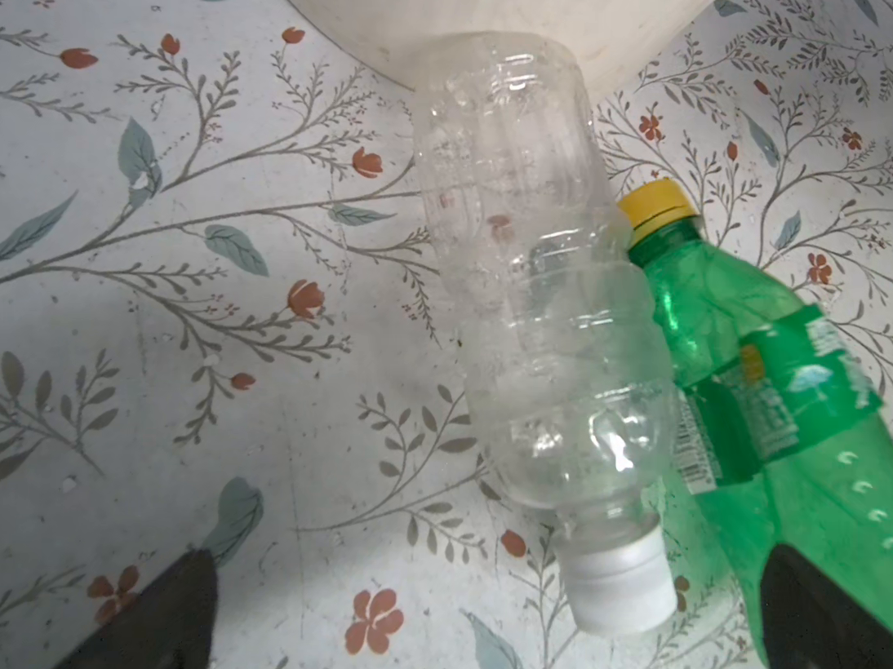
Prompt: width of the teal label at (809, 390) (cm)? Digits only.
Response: 3.1

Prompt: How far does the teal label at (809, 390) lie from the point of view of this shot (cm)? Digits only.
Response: 15.1

